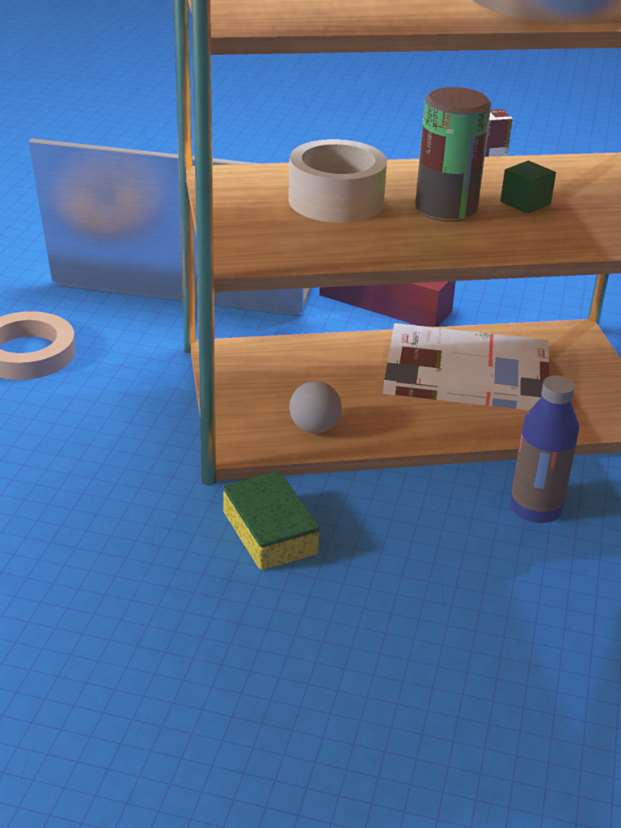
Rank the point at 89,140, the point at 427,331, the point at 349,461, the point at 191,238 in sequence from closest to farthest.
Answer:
the point at 349,461 → the point at 191,238 → the point at 427,331 → the point at 89,140

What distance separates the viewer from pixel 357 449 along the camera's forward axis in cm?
128.9

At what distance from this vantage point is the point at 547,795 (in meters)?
0.95

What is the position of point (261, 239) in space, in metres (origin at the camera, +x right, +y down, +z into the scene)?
(-0.049, -0.173, 1.188)

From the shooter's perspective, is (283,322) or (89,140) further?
(89,140)

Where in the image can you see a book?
(466,366)

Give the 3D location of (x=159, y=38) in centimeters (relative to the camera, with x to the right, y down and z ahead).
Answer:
(-30.3, -75.6, 240.9)

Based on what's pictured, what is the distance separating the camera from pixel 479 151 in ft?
3.93

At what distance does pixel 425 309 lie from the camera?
1.51 metres

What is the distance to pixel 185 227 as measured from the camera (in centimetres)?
136.0

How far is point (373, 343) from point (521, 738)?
59.8cm

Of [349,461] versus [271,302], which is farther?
[271,302]

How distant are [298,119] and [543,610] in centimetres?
121.6

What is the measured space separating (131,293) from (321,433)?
1.302ft

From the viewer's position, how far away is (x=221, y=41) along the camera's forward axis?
3.254ft

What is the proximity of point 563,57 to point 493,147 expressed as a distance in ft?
2.68

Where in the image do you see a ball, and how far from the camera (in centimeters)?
(315, 407), 127.2 centimeters

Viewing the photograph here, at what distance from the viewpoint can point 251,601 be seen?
3.658 feet

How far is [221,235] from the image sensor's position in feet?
3.91
